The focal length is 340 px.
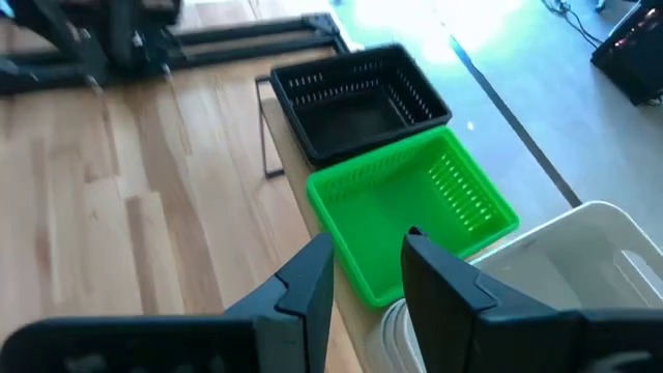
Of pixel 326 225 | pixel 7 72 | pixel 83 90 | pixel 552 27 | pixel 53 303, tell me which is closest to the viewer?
pixel 326 225

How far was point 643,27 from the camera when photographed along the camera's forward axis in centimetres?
213.1

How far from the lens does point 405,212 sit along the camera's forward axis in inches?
13.55

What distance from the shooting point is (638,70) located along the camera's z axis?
7.250ft

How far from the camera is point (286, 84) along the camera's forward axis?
35.7 centimetres

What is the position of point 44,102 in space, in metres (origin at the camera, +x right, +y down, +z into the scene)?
(-0.440, -0.128, 0.499)

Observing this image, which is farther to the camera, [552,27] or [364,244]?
[552,27]

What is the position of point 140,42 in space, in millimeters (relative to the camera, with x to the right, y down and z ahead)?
(-315, -232, 533)

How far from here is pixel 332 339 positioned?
42.1 centimetres

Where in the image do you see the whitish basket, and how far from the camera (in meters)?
(559, 270), 0.286 meters

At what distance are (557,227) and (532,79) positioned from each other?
92.40 inches

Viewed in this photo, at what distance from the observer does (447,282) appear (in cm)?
7.1

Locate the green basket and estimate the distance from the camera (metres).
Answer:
[408,211], 0.345 metres

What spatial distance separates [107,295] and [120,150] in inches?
8.15

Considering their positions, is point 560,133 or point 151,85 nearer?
point 151,85

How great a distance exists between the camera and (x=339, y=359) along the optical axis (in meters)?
0.41

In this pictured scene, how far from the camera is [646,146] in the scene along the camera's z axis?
2059 millimetres

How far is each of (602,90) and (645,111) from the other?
310 mm

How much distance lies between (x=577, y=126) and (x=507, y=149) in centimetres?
59.1
